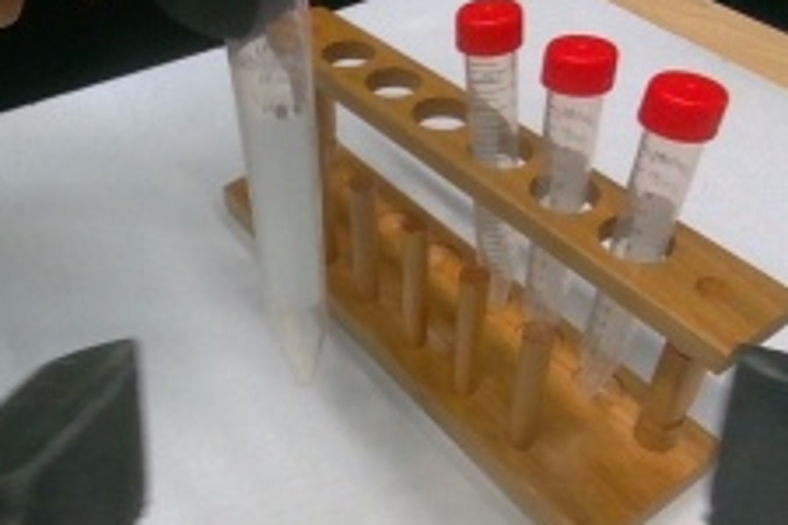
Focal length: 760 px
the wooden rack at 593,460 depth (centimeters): 26
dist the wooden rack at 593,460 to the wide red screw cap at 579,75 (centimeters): 13
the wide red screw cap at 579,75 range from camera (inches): 8
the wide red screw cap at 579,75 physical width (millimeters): 19
